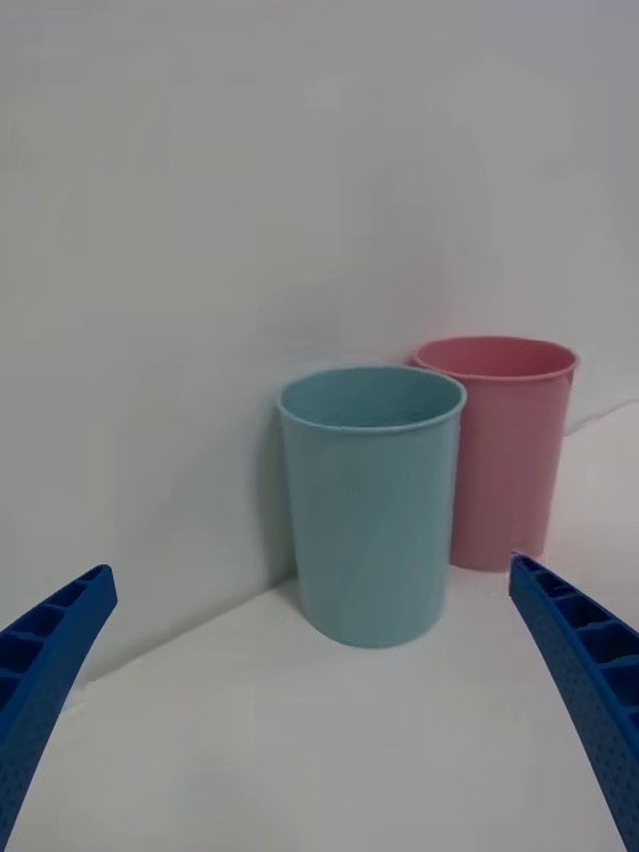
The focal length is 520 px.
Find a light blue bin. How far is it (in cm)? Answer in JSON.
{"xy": [372, 477], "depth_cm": 41.0}
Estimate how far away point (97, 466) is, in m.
0.42
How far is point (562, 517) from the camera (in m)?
0.66
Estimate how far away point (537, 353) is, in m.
0.58
